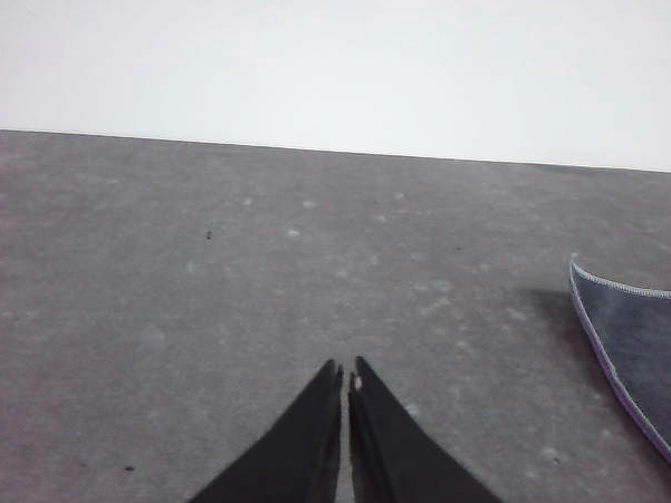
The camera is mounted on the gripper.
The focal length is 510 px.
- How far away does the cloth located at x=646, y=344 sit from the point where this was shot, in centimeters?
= 37.4
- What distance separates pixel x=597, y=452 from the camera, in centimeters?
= 28.1
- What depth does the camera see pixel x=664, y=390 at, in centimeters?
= 33.0
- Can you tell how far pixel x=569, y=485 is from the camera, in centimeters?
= 25.9
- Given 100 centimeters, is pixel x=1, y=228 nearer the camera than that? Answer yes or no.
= Yes.
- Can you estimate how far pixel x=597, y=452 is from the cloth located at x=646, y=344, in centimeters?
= 13.3
